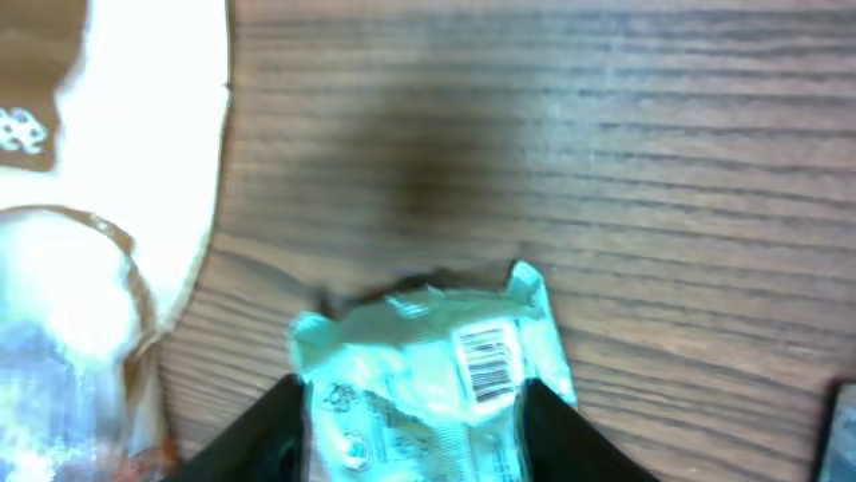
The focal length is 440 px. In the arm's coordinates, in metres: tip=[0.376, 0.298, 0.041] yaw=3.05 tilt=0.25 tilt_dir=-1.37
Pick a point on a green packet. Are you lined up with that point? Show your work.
Green packet: pixel (417, 367)
Where the gripper would land: (426, 373)
Gap right in the picture ≈ -0.002 m
Gap up in the picture ≈ 0.002 m
Picture right, in the arm's axes = (cos(yaw), sin(yaw)) = (cos(3.05), sin(3.05)) = (-0.996, 0.091)
Picture up, in the arm's axes = (-sin(yaw), cos(yaw)) = (-0.091, -0.996)
Move = gap right * picture right + gap up * picture up = -0.002 * (-0.996, 0.091) + 0.002 * (-0.091, -0.996) = (0.002, -0.002) m
Goal = tip + move = (0.376, 0.298) + (0.002, -0.002) = (0.378, 0.296) m
Distance to move = sqrt(0.002^2 + (-0.002)^2) = 0.003 m
Lined up (within 0.02 m)? 0.003 < 0.02, so yes
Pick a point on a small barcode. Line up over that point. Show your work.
Small barcode: pixel (486, 348)
Where the gripper would land: (426, 373)
Gap right in the picture ≈ 0.015 m
Gap up in the picture ≈ 0.005 m
Picture right, in the arm's axes = (cos(yaw), sin(yaw)) = (cos(3.05), sin(3.05)) = (-0.996, 0.091)
Picture up, in the arm's axes = (-sin(yaw), cos(yaw)) = (-0.091, -0.996)
Move = gap right * picture right + gap up * picture up = 0.015 * (-0.996, 0.091) + 0.005 * (-0.091, -0.996) = (-0.015, -0.004) m
Goal = tip + move = (0.376, 0.298) + (-0.015, -0.004) = (0.361, 0.294) m
Distance to move = sqrt((-0.015)^2 + (-0.004)^2) = 0.016 m
Lined up already (within 0.02 m)? 0.016 < 0.02, so yes
